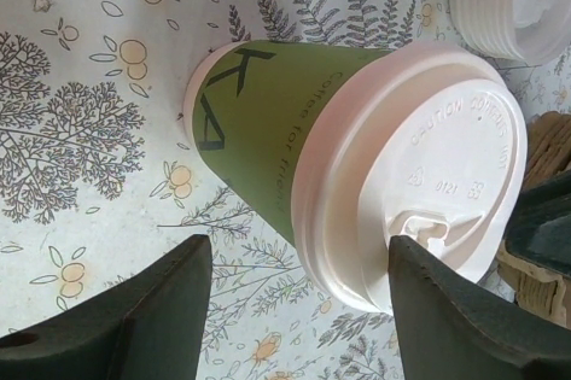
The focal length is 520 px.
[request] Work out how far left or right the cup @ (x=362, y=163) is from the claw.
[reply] Right 16 millimeters
